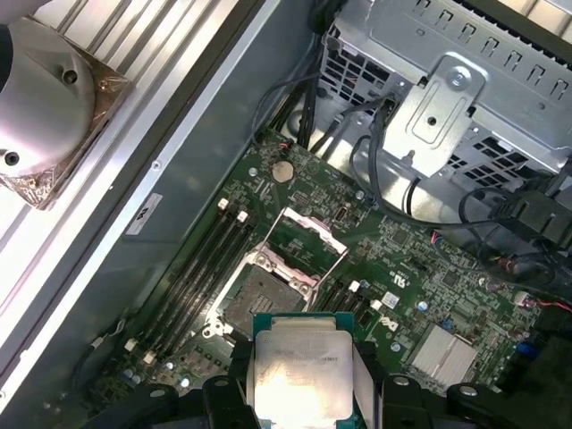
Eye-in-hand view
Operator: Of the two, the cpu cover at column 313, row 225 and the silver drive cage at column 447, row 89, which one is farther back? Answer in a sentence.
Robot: The more distant is the cpu cover.
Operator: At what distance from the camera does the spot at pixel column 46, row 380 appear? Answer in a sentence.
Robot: The camera is 23.6 centimetres from the spot at pixel column 46, row 380.
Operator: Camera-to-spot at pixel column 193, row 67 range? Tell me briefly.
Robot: Around 18.3 centimetres.
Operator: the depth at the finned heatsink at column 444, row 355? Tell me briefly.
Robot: About 30.8 centimetres from the camera.
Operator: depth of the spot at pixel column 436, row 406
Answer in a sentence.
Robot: Its depth is about 10.4 centimetres.
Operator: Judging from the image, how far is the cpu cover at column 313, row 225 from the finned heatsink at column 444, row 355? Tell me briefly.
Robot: 16.1 centimetres
